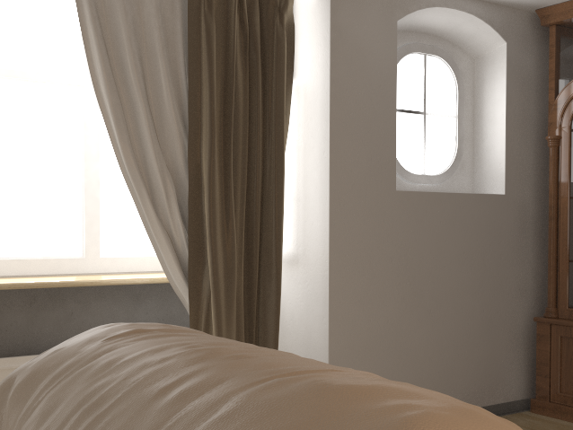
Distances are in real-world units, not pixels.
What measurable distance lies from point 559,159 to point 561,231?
40 cm

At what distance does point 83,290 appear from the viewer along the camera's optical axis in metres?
4.08

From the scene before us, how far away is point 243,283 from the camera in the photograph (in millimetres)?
3733

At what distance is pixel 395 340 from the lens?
4006 millimetres

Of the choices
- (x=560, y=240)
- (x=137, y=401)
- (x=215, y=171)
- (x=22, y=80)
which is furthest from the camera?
(x=560, y=240)

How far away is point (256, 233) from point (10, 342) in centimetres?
131

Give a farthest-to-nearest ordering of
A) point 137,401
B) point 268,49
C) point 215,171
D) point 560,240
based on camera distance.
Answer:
point 560,240 > point 268,49 > point 215,171 > point 137,401

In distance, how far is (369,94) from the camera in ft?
12.9

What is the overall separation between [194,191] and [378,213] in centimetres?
96

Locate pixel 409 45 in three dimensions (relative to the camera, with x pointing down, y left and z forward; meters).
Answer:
(-0.93, -0.67, 4.36)

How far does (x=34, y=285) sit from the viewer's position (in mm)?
3713

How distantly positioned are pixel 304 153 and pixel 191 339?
110 inches

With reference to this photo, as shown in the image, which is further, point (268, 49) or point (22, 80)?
point (22, 80)

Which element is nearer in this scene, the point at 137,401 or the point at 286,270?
the point at 137,401

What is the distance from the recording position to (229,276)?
140 inches

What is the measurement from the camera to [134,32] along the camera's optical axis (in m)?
3.46

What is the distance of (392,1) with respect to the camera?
4.01m

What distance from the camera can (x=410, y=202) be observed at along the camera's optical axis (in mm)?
4067

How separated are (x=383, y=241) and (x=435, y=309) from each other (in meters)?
0.51

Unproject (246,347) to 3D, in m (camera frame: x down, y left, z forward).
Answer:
(0.20, 0.06, 1.17)

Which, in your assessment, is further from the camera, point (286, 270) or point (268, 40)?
point (286, 270)

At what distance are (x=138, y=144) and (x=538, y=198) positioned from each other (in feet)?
7.79

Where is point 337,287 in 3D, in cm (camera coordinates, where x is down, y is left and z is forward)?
(35, -24, 381)
